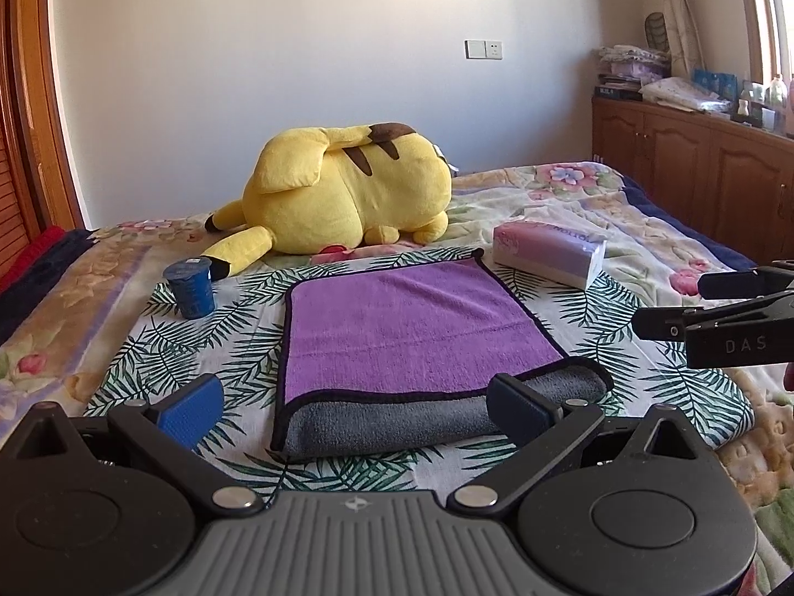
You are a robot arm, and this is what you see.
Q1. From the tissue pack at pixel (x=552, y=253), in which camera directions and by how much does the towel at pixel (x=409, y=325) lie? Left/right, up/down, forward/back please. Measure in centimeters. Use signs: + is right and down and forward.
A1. (-20.6, 8.7, -5.4)

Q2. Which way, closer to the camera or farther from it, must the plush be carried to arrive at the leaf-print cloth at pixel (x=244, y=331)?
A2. closer

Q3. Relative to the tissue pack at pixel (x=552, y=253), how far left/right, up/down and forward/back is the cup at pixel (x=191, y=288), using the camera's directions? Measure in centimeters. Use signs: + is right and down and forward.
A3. (-47.9, 4.6, -1.4)

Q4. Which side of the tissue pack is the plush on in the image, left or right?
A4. left

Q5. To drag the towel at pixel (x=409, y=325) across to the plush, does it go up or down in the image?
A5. up

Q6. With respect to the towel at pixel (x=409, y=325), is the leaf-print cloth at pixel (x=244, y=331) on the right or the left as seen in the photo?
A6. left

